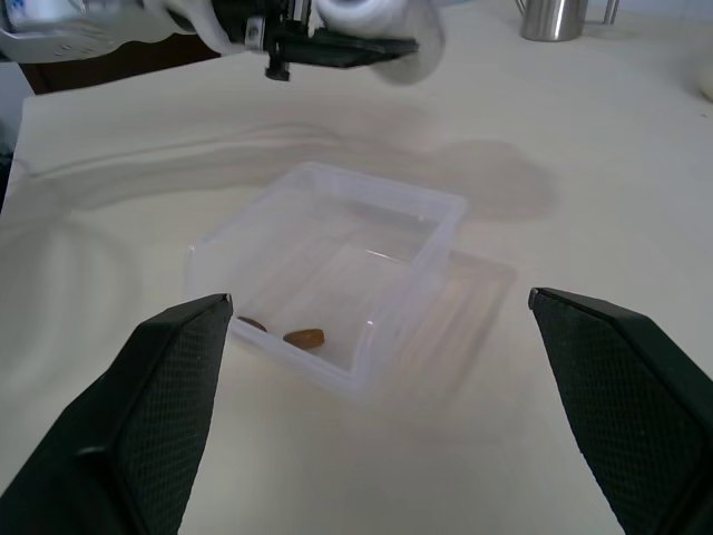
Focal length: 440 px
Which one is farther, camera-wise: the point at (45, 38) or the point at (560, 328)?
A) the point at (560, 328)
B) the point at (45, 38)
B)

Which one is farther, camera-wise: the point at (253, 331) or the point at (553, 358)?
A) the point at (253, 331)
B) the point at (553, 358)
A)

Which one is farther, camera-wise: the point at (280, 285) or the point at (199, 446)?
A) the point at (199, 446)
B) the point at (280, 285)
B)

